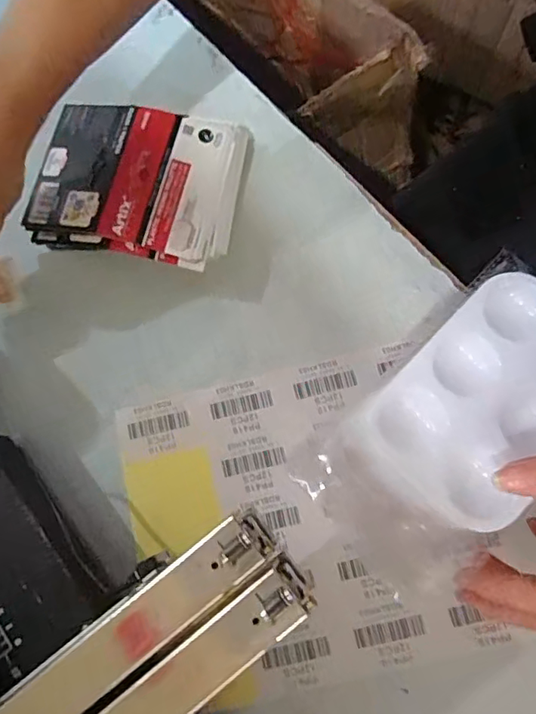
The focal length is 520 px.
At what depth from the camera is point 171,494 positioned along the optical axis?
0.354 meters

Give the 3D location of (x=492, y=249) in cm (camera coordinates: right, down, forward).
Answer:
(21.5, -10.3, 50.2)

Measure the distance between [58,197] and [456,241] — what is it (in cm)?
36.0

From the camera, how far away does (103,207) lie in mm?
354

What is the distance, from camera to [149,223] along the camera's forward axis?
35.3 cm

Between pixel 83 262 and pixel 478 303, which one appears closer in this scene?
pixel 478 303

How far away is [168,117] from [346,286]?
0.568ft

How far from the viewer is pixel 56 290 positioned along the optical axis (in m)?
0.390

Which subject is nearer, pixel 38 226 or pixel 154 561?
pixel 154 561

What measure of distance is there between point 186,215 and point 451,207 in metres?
0.279

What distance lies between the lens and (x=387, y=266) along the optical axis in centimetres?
38.2

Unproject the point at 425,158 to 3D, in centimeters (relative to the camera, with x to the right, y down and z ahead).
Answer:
(26.0, -32.9, 86.8)

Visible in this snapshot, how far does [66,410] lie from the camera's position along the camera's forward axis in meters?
0.375

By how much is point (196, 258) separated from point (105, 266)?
81 millimetres

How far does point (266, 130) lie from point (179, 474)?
274 mm

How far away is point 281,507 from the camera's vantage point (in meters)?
0.349

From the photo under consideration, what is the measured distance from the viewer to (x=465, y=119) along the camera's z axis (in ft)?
2.471

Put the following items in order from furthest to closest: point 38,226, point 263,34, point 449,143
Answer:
point 449,143, point 263,34, point 38,226

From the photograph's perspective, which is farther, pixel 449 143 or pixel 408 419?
pixel 449 143

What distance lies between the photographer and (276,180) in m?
0.401

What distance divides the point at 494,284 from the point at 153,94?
32.0cm

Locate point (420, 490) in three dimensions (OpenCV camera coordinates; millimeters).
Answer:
(76, 66, 261)

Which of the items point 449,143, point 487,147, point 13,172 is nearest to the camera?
point 13,172
